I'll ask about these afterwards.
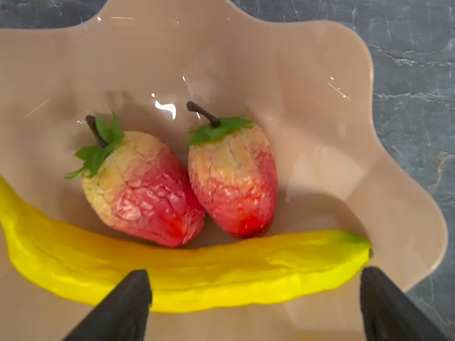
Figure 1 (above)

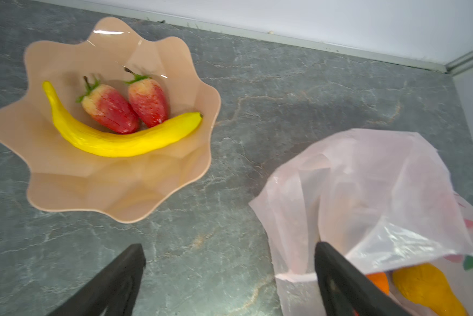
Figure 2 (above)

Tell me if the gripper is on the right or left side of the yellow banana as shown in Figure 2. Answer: right
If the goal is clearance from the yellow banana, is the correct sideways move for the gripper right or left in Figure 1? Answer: right
